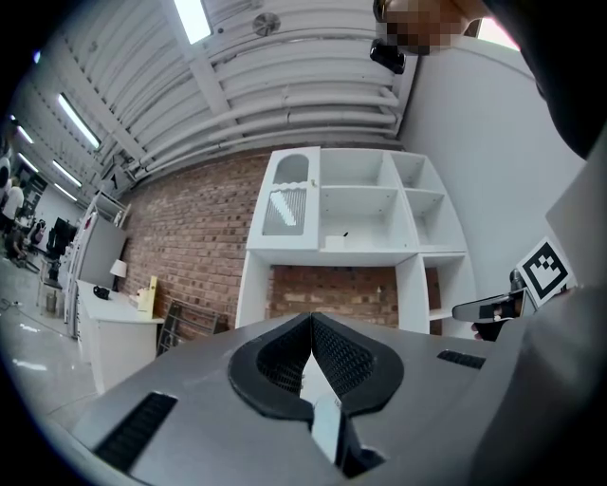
What's the camera's distance to the spot at (200, 184)? I need it in cm. -> 128
Say which is more distant from the camera: the spot at (314, 119) or the spot at (180, 202). -> spot at (180, 202)
Say how far the spot at (314, 119) is from the spot at (279, 120). I need it in cm. -> 32
Distance, the spot at (180, 202) to the spot at (274, 303)? I need it in cm. -> 149
Less than 200 centimetres from the camera: is that where the spot at (279, 120) is? -> Yes
Taking the spot at (274, 303) as the reference, how far behind it is the spot at (225, 202) in depth? I need it in cm. -> 34
